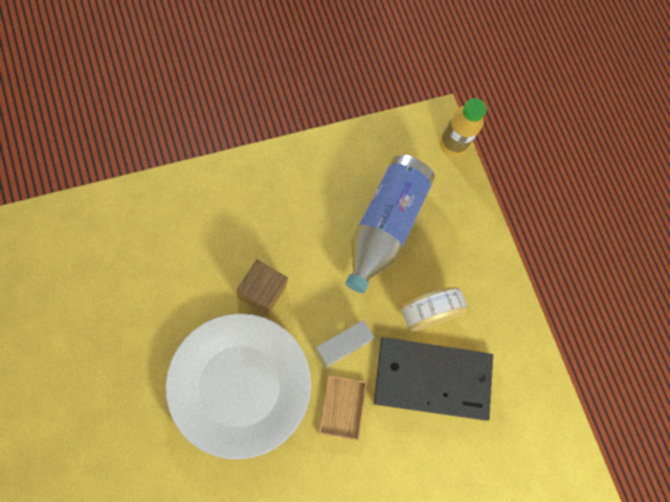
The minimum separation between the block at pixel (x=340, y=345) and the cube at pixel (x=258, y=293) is 0.08 m.
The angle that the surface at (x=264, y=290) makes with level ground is 0 degrees.
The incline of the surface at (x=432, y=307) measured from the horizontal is 20 degrees.
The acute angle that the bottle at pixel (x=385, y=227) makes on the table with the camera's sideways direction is 64 degrees.
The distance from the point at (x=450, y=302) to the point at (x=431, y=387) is 0.12 m.
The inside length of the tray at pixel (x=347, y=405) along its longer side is 0.07 m.
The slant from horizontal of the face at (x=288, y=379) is 25 degrees.
